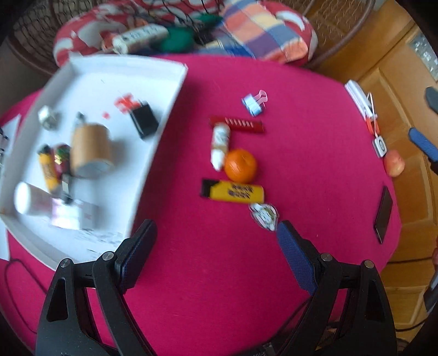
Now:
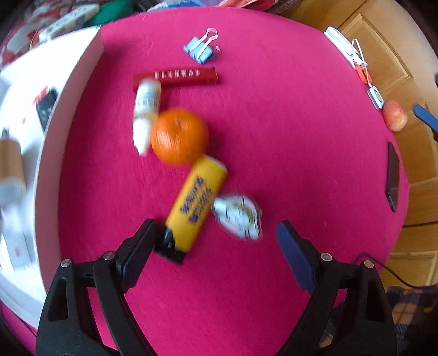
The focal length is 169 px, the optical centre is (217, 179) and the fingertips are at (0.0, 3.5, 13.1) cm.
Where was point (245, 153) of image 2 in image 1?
[275, 183]
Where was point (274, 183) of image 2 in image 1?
[289, 204]
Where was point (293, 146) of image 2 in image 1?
[305, 181]
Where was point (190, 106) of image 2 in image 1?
[246, 147]
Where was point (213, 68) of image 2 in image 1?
[261, 123]
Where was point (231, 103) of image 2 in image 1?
[269, 148]
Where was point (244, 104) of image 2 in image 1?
[277, 150]
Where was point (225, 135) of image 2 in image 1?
[265, 169]
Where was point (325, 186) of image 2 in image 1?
[322, 211]
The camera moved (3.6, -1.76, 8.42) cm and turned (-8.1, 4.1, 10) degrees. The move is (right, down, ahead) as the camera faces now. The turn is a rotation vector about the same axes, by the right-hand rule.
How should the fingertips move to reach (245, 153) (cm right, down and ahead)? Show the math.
In image 1: (275, 183)
Lens distortion: too large to triangulate
Depth by eye ~ 14.1 cm
Right of the camera = (x - centre x) * depth / focal length = (245 - 217) * 14.1 / 169 = 2.3 cm
Down from the camera = (y - centre y) * depth / focal length = (153 - 179) * 14.1 / 169 = -2.2 cm
From the fingertips = (right, down, depth) - fingertips = (2.3, -2.2, 14.1) - (0.0, 3.5, 13.1) = (2.3, -5.7, 1.0) cm
Between the fingers? no
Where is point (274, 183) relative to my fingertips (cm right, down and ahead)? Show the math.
In image 1: (289, 204)
Lens distortion: too large to triangulate
Depth by eye ~ 14.3 cm
Right of the camera ~ 5.1 cm
Down from the camera ~ 0.3 cm
From the fingertips = (right, down, depth) - fingertips = (5.1, 0.3, 14.3) - (0.0, 3.5, 13.1) = (5.1, -3.2, 1.2) cm
Between the fingers? no
